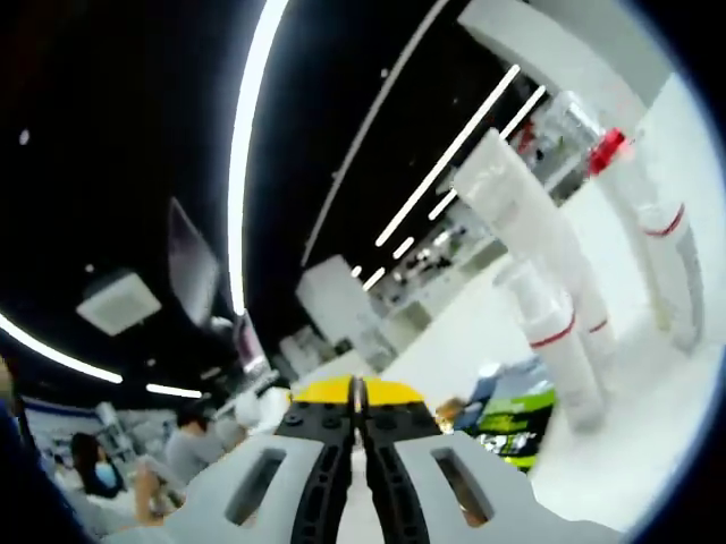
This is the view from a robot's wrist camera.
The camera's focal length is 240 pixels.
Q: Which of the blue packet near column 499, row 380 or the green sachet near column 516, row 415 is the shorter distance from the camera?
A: The green sachet.
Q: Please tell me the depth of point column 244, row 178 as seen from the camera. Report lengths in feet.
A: 6.3 feet.
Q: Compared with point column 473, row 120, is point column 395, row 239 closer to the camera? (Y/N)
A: N.
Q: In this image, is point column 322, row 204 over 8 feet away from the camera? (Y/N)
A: Y.
